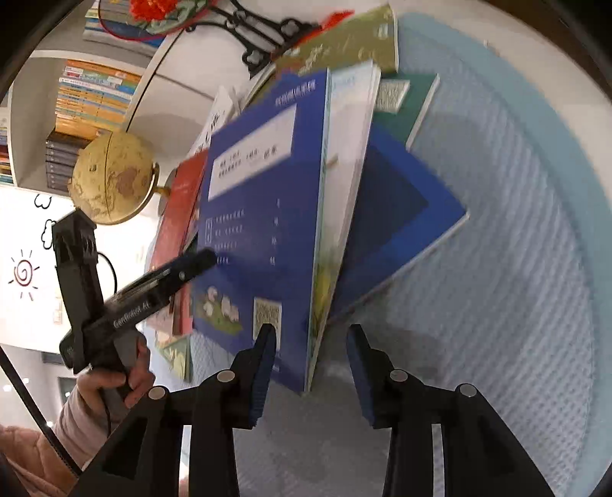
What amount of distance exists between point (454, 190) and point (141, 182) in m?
0.486

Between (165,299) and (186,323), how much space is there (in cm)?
13.1

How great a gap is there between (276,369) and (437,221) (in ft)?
0.402

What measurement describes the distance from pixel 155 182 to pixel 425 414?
0.565m

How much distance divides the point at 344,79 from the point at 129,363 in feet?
0.968

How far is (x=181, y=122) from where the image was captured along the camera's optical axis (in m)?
0.375

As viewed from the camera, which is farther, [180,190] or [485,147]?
[180,190]

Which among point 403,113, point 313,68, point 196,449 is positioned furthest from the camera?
point 313,68

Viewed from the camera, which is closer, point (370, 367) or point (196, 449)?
point (196, 449)

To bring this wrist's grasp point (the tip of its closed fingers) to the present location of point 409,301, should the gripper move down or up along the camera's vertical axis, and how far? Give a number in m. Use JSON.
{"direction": "up", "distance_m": 0.022}

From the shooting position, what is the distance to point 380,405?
6.9cm

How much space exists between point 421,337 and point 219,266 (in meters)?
0.162

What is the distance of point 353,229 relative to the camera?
11.9cm

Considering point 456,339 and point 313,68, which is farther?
point 313,68

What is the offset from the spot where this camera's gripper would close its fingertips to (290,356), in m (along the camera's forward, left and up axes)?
(0.001, 0.011, -0.013)

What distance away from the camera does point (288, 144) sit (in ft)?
0.464

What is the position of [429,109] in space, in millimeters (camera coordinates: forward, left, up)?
(101, -71, 95)

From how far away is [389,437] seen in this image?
0.097 meters

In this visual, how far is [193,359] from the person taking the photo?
0.253 metres

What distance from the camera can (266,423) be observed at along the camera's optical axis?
157mm

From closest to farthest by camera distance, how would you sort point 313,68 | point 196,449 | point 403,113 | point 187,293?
point 196,449
point 403,113
point 313,68
point 187,293

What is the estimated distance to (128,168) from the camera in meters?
0.305

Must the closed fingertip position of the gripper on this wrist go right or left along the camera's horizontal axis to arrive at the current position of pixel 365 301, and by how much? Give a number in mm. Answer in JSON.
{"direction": "right", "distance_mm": 28}

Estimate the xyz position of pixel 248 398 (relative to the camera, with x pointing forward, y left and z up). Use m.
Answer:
(0.067, 0.019, -0.041)

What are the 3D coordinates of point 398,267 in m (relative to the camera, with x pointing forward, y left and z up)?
(0.104, -0.042, 0.002)

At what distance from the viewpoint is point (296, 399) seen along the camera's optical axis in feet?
0.464

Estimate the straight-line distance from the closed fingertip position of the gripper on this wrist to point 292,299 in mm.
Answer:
23
